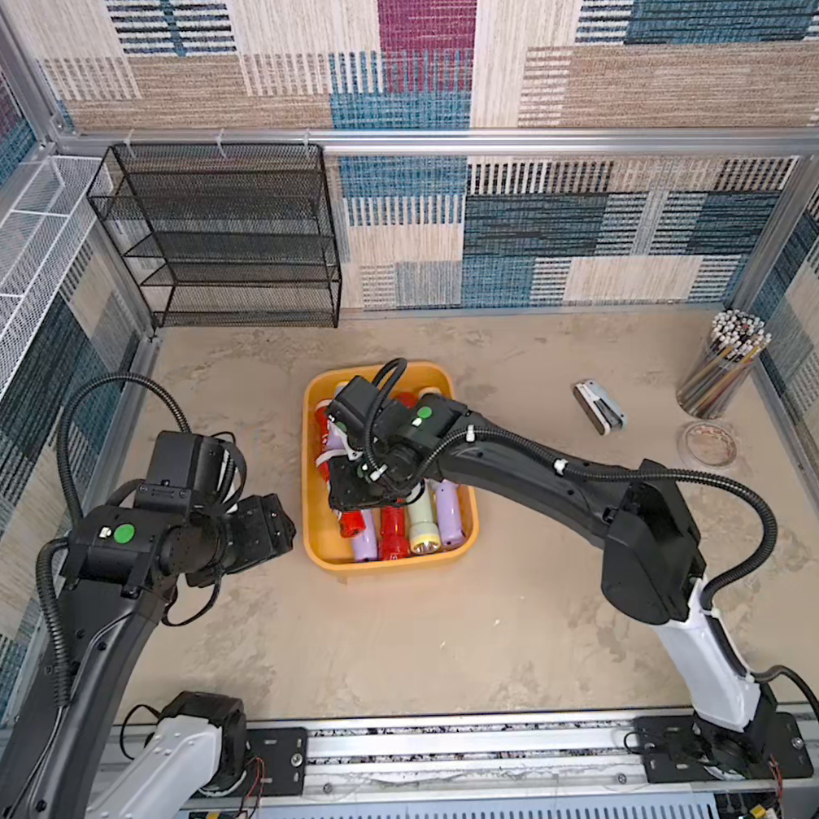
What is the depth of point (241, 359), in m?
1.167
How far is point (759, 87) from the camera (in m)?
0.921
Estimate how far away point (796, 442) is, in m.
1.084
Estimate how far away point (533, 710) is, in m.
0.791
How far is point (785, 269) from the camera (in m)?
1.111
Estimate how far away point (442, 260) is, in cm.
117.4
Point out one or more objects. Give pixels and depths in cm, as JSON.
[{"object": "clear cup of pencils", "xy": [738, 337], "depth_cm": 92.8}, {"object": "black mesh shelf rack", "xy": [218, 235], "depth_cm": 111.3}]
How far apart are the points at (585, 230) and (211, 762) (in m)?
0.975
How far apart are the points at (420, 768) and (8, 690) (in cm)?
57.6
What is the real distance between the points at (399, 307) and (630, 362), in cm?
46.3
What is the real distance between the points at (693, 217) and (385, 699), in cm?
93.5
